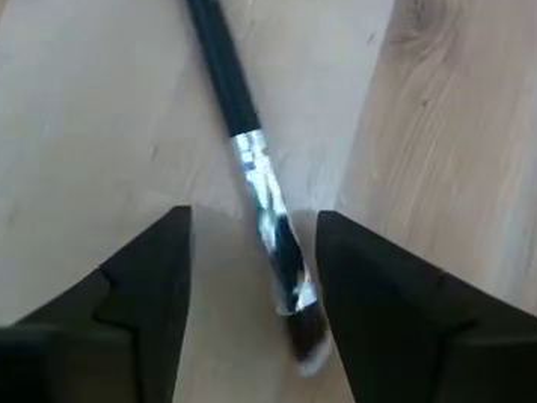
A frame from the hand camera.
If the end effector should aim straight at the brush at column 239, row 130, what in-plane move is needed?
=> left by 0.4 cm, then up by 1.9 cm
What's the camera's distance to the brush at column 239, row 130?
=> approx. 11.2 cm
